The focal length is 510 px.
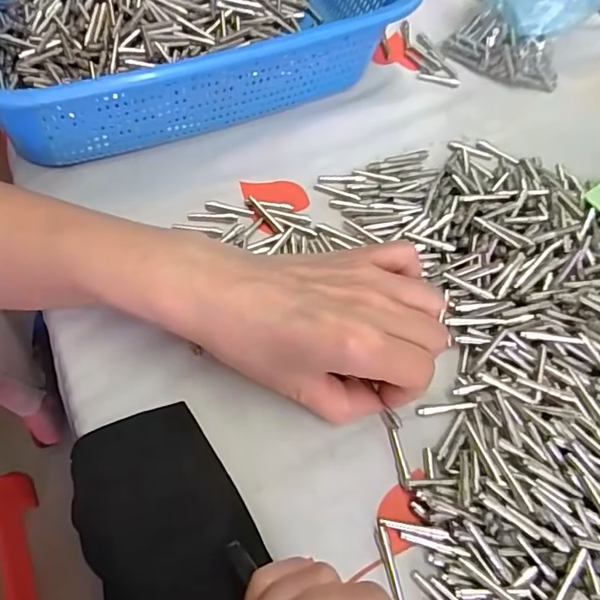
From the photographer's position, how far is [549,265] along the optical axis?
29.2 cm

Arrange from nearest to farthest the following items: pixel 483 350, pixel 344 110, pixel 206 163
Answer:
pixel 483 350 < pixel 206 163 < pixel 344 110

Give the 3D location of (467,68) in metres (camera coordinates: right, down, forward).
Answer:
(0.119, -0.170, 0.388)

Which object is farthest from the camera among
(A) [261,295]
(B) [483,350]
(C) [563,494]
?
(B) [483,350]

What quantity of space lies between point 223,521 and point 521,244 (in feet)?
0.706

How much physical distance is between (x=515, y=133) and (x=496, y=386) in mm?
196

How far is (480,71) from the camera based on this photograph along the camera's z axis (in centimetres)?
38.5

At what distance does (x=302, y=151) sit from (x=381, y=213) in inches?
2.63

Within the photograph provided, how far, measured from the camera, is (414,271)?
24.5 cm

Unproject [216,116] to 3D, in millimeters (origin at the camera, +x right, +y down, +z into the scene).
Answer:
(-54, -115, 313)

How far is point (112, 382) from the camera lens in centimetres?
24.5

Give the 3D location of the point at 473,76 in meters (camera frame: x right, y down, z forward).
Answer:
(0.122, -0.163, 0.385)

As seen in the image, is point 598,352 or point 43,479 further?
point 43,479

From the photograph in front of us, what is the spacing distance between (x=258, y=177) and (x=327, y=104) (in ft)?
0.274

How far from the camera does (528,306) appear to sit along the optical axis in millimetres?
286

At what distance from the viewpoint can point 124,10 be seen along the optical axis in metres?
0.338

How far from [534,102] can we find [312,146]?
0.557ft

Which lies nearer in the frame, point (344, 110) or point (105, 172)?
point (105, 172)

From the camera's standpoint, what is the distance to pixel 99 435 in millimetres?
231

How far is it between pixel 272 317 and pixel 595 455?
17.0cm

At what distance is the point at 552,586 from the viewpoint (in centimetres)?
23.1

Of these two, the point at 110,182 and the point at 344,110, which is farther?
the point at 344,110

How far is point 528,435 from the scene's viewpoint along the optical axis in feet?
0.860
